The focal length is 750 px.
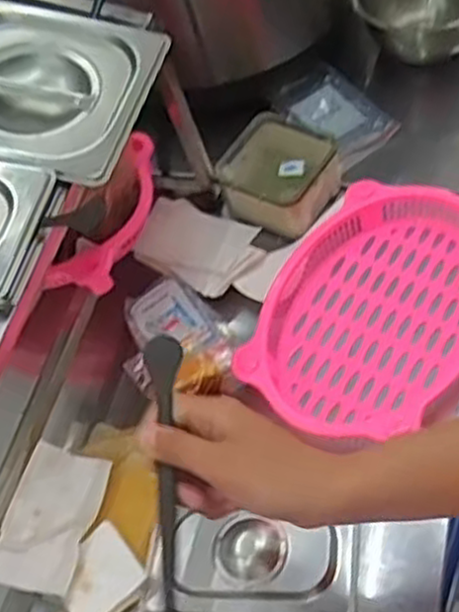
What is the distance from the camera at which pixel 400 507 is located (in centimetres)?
41.9

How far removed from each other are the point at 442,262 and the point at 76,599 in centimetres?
46.4

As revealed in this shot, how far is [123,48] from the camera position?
2.145 feet

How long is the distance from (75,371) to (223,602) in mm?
348

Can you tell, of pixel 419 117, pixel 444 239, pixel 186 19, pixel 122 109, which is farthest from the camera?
pixel 419 117

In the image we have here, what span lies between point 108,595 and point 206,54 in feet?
2.009

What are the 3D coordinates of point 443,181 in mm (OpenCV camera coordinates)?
(302, -174, 1041)

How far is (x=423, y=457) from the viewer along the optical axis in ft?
1.370

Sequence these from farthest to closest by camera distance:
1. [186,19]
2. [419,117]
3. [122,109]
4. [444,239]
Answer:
[419,117]
[186,19]
[444,239]
[122,109]

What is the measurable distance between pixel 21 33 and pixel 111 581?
0.460m

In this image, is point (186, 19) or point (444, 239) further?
point (186, 19)

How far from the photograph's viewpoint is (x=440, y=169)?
3.391 ft

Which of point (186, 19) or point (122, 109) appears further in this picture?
point (186, 19)

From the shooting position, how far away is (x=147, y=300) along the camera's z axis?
30.44 inches

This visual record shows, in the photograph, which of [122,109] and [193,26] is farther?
[193,26]

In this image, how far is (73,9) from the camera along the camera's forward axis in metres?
0.703

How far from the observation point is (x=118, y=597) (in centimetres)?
61.6

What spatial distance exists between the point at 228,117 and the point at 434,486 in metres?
0.652

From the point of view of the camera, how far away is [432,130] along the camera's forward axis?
0.993 metres

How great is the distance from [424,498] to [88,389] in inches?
20.89

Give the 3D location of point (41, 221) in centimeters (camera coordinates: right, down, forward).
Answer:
(-13.0, -5.7, 56.4)

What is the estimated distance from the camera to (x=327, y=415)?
2.213 ft

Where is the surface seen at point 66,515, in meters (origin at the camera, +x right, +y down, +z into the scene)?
(-0.140, 0.185, 0.670)
